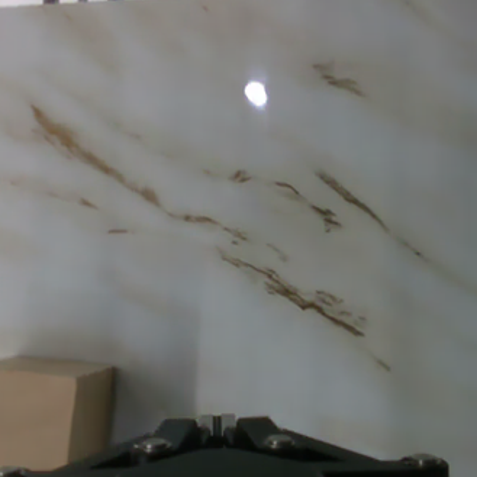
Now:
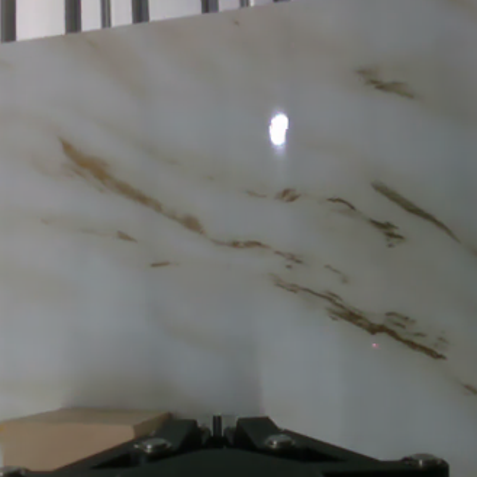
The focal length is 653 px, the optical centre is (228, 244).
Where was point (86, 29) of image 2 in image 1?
[63, 1]
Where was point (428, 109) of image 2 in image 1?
[374, 108]
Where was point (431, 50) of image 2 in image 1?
[382, 52]
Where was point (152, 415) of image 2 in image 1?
[98, 368]
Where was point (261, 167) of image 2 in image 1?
[218, 148]
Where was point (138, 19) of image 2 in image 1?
out of view
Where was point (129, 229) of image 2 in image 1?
[91, 196]
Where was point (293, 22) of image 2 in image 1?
[258, 13]
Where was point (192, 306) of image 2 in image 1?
[143, 272]
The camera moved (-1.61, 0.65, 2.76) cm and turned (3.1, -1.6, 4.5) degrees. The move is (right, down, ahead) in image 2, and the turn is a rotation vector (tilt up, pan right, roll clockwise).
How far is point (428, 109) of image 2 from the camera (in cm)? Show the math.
Same point in image 1: (374, 108)
Lens distortion: small
With the camera's turn undone = (374, 108) rotated by (-3.1, 1.6, -4.5) degrees = (382, 132)
Disparity in x = 382 - 428 = -46 px
Pixels from centre = 382 - 228 = 154 px
Depth = (focal length * move right - pixels from centre * move ahead) / disparity = (653 * (-1.61) - 154 * 2.76) / (-46) = (-1051.33 - 425.04) / (-46) = -1476.37 / (-46) = 32.1 cm
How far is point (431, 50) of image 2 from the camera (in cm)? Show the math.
Same point in image 1: (382, 52)
Lens distortion: small
With the camera's turn undone = (382, 52) rotated by (-3.1, 1.6, -4.5) degrees = (385, 77)
Disparity in x = 385 - 431 = -46 px
Pixels from centre = 385 - 228 = 157 px
Depth = (focal length * move right - pixels from centre * move ahead) / disparity = (653 * (-1.61) - 157 * 2.76) / (-46) = (-1051.33 - 433.32) / (-46) = -1484.65 / (-46) = 32.3 cm
